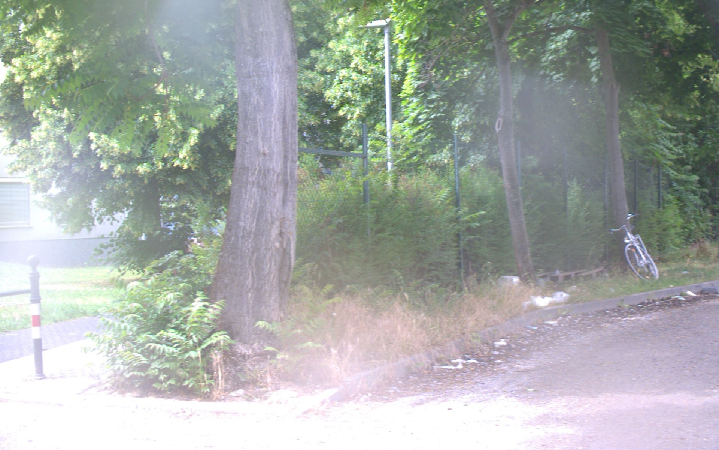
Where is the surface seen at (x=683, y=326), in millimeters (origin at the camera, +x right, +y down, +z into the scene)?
(3571, 1154, 14036)

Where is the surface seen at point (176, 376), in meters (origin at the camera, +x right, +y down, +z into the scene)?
(-1.33, 1.14, 9.43)

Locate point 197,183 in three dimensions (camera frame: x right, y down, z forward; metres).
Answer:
(-3.10, -0.70, 24.91)

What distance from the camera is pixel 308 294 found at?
11022 mm

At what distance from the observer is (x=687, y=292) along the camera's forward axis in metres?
17.4

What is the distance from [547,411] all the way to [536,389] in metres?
1.00

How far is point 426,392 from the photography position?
32.3 ft

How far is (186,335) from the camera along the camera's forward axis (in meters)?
9.62

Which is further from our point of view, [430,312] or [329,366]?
[430,312]

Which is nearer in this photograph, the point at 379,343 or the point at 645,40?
the point at 379,343

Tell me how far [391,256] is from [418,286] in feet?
3.41

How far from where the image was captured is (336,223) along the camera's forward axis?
479 inches

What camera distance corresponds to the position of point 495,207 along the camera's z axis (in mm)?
16437

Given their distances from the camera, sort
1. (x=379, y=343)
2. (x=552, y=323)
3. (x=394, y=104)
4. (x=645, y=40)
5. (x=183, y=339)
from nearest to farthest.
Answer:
1. (x=183, y=339)
2. (x=379, y=343)
3. (x=552, y=323)
4. (x=645, y=40)
5. (x=394, y=104)

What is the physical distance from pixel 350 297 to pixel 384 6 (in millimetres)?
2719

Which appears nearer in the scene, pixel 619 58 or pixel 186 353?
pixel 186 353

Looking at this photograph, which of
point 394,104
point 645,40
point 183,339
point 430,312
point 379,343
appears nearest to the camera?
point 183,339

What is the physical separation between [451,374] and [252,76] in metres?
3.09

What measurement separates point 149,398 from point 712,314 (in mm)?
8118

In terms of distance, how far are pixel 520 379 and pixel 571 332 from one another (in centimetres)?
337

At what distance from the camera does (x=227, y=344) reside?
9.10 m

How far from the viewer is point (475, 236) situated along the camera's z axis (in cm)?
1566

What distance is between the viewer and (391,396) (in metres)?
9.60
